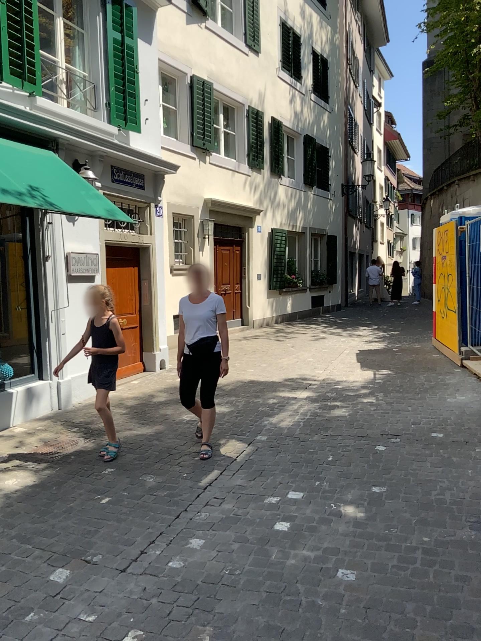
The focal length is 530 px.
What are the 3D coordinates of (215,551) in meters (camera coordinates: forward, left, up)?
(2.98, 0.15, -1.30)

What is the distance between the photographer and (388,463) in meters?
4.11

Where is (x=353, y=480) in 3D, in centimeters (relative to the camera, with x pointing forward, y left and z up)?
(383, -80, -116)

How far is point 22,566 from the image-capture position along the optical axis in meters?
2.88

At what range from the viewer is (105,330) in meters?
4.43

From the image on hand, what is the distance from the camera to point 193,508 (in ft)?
11.5

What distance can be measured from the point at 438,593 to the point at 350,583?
0.40 meters

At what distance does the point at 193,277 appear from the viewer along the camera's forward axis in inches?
177

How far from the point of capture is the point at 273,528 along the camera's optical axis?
321 cm

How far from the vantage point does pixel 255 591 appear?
2.60 m

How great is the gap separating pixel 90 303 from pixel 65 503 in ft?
5.41

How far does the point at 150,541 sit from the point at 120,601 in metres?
0.55

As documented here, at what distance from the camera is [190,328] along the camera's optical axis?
454cm

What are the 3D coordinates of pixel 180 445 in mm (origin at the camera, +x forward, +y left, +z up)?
(4719, 540, -1124)

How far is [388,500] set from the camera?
3467 mm
